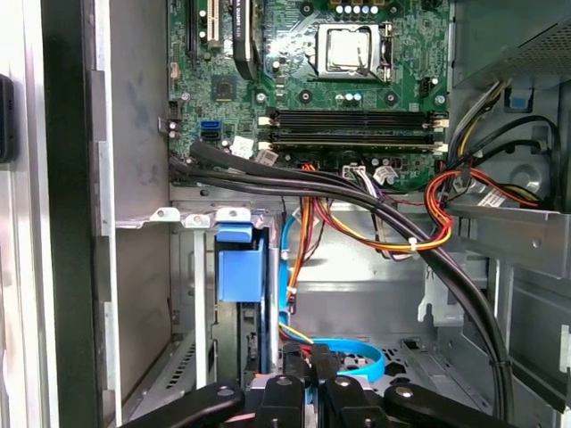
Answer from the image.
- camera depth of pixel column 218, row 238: 0.172 m
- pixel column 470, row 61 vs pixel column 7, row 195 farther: pixel column 7, row 195
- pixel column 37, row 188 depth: 0.331 m
